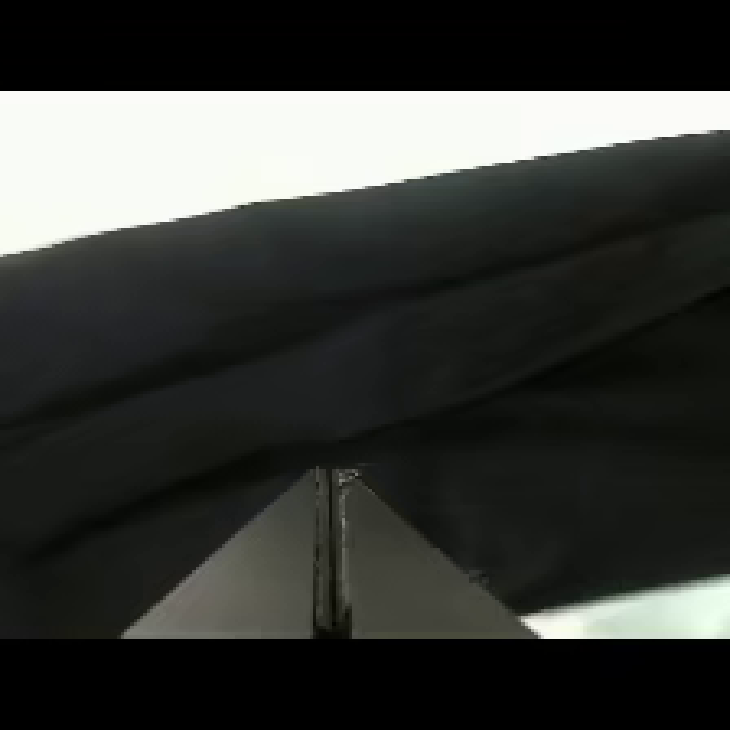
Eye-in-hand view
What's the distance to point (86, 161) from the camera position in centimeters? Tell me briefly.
I'd estimate 25.4 centimetres.
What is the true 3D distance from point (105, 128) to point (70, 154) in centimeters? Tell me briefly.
Around 1.5 centimetres.
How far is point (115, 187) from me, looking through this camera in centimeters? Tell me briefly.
Roughly 26.0 centimetres.
